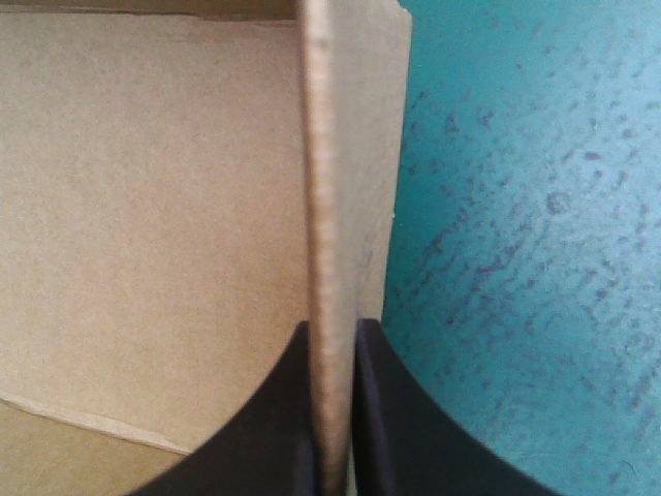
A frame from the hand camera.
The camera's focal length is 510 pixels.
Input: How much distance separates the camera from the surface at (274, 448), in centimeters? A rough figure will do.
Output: 7
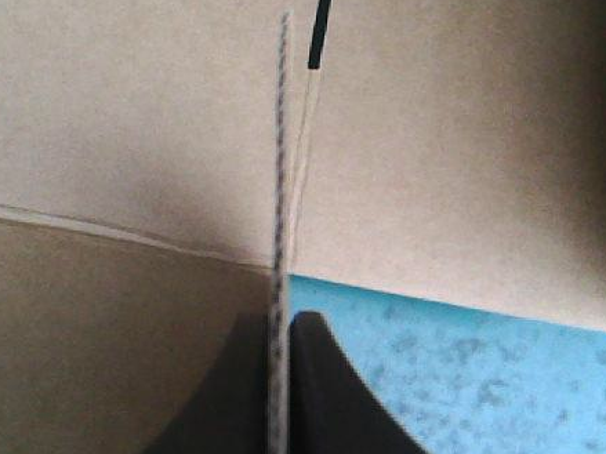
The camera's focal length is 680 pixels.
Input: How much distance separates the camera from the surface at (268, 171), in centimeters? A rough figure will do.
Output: 21
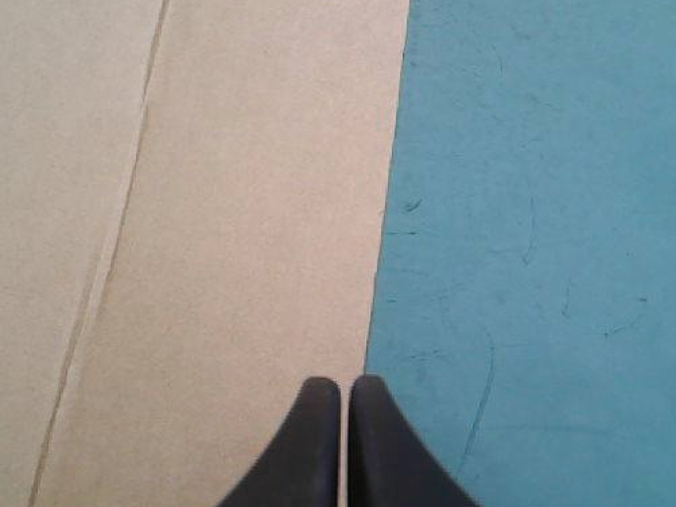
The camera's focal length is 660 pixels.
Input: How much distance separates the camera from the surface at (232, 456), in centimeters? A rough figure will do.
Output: 21
